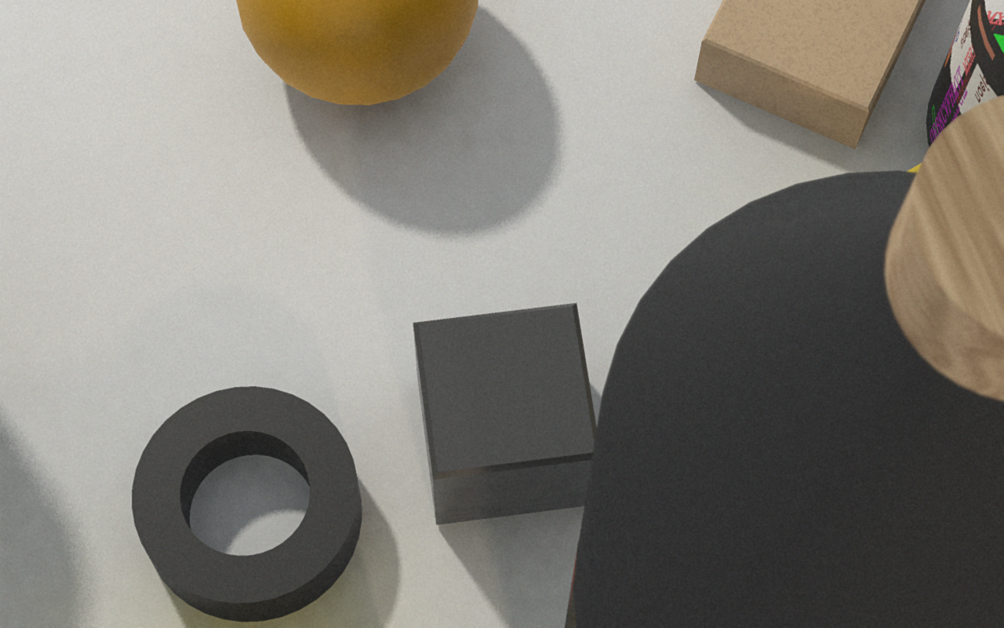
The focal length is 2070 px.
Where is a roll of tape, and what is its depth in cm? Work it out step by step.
Pixel: (220, 441)
Opposite edges: (136, 527), (357, 481)
Span in the image = √((357 − 136)² + (527 − 481)²) = 226 px
Real span ≈ 5.5 cm
Depth = focal length × real span / span in the image = 2070 × 5.5 / 226 = 50.4 cm
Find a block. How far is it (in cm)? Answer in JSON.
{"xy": [505, 412], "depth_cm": 49.5}
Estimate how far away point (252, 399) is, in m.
0.518
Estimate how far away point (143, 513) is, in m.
0.507
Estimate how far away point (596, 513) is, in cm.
29.8
